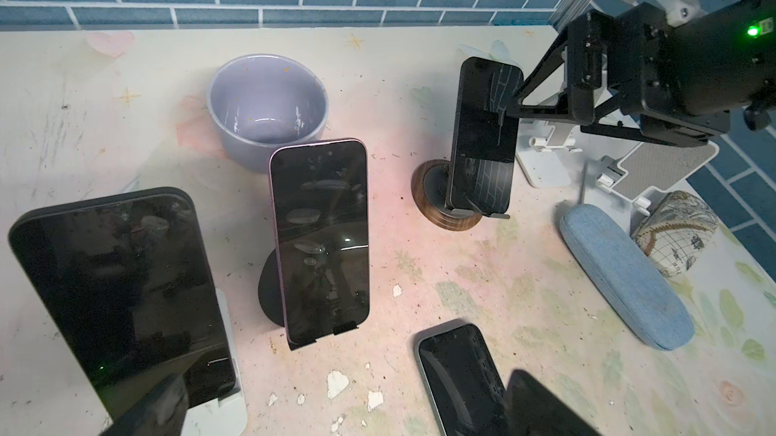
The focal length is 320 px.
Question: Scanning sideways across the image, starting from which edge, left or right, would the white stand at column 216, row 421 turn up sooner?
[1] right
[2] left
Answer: [2]

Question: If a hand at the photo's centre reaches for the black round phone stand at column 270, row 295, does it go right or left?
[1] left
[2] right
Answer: [1]

